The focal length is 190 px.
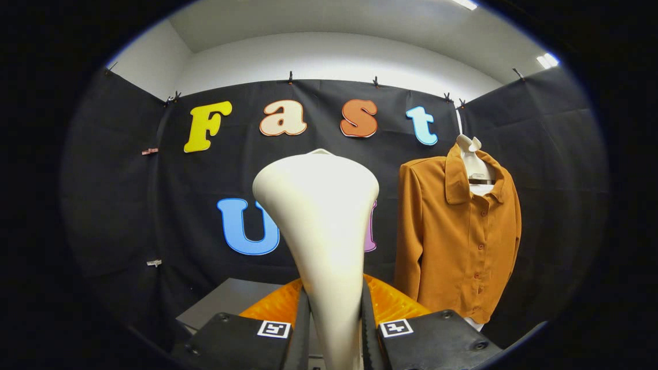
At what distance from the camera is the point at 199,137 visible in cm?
80.3

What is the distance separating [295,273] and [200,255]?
1.696ft

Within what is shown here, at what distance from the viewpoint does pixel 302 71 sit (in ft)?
3.104

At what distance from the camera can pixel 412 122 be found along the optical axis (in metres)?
0.979

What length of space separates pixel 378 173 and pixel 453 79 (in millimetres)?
1323

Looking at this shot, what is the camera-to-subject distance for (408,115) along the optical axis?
0.979 meters

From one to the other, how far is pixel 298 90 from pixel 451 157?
2.902 ft

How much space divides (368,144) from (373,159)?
0.311 ft

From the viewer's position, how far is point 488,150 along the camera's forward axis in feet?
2.718

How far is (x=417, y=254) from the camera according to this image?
13.26 inches

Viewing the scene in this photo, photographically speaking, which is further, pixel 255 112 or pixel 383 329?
pixel 255 112

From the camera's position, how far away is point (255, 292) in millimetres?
417

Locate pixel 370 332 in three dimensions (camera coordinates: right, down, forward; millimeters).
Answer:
(18, 76, 58)

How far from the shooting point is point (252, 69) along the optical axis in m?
0.910

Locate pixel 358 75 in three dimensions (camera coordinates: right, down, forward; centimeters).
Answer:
(17.4, -79.5, 99.5)

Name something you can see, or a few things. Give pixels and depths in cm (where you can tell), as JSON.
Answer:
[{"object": "hanger", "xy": [473, 158]}, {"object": "garment steamer", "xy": [323, 233], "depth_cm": 11.0}, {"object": "brown shirt", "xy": [458, 239], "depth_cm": 34.0}]

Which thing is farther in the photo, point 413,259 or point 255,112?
point 255,112

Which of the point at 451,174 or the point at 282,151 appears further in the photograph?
the point at 282,151
